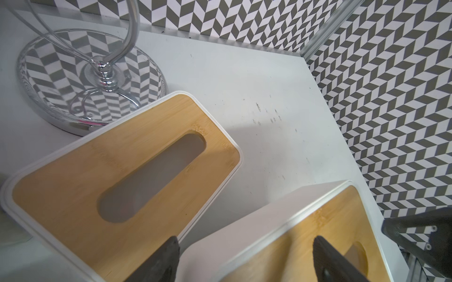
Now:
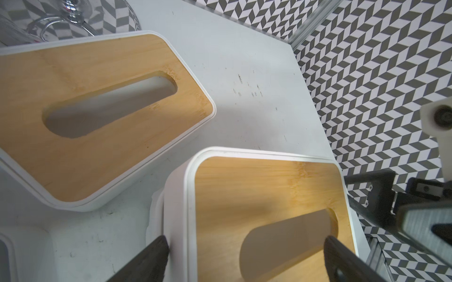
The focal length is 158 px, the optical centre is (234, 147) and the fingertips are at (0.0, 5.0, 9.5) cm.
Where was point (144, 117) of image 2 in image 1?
[180, 183]
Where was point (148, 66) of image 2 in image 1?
[178, 129]
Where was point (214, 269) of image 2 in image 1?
out of view
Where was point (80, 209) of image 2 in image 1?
out of view
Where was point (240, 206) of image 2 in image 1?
out of view
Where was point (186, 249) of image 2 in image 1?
out of view
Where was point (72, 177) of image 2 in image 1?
[126, 262]
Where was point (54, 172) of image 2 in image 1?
[111, 261]
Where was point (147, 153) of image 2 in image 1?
[186, 221]
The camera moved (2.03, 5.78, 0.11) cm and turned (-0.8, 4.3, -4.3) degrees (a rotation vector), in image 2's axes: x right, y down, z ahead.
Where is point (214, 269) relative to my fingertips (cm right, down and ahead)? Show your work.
Same point in image 1: out of view, so can't triangulate
Depth by eye ~ 8.3 cm
Right of the camera ~ -1.1 cm
Down from the camera ~ 6.0 cm
Offset = (right, down, depth) - fingertips = (-1.1, 6.0, 8.3) - (0.0, 5.0, 9.5) = (-1.1, 1.0, -1.2) cm
Between the fingers? yes
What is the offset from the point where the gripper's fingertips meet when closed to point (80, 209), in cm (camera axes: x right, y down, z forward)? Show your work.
Same point in image 1: out of view, so can't triangulate
Depth by eye ~ 12.5 cm
Right of the camera ~ -12.3 cm
Down from the camera ~ 4.6 cm
Offset = (right, down, depth) - fingertips = (-12.3, 4.6, 12.5) - (0.0, 5.0, 9.5) = (-12.3, -0.4, 3.0) cm
Between the fingers? no
